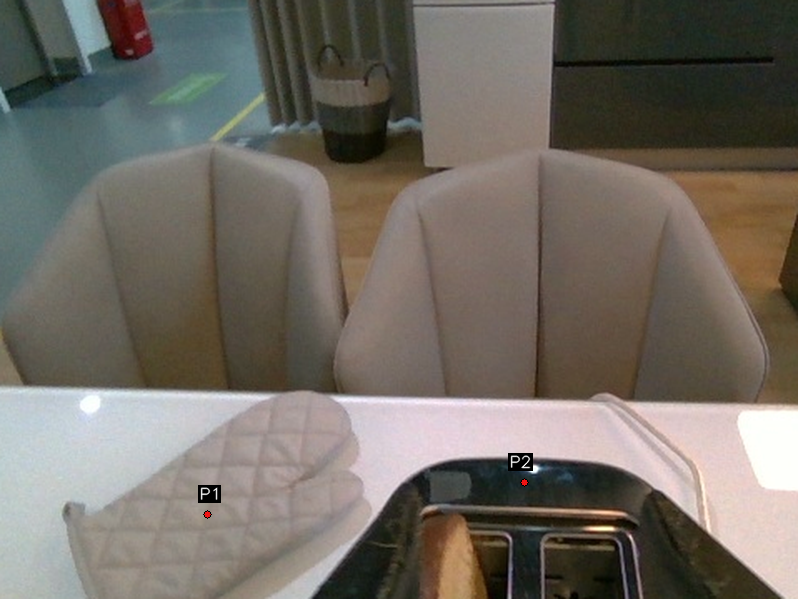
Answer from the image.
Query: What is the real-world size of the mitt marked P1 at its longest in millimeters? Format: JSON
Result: {"result_mm": 246}
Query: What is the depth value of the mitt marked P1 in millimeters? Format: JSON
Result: {"result_mm": 541}
